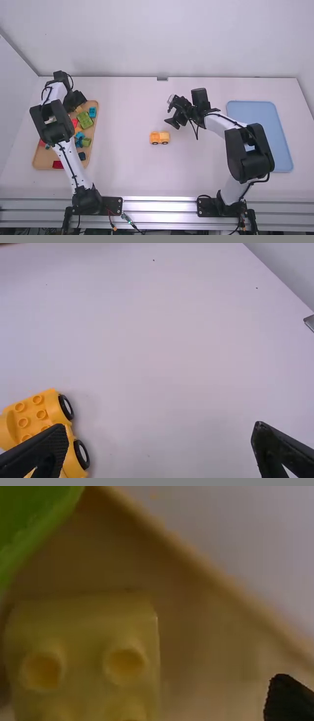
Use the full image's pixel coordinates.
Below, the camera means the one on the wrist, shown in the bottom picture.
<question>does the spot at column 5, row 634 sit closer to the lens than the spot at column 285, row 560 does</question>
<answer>yes</answer>
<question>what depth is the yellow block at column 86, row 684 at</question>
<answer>Approximately 81 mm.</answer>
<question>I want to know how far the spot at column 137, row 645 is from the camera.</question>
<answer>79 mm, roughly.</answer>
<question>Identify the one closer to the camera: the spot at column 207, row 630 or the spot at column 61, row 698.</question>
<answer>The spot at column 61, row 698 is the nearer one.</answer>
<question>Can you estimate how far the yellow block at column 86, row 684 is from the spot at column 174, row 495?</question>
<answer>Around 50 mm, point to point.</answer>
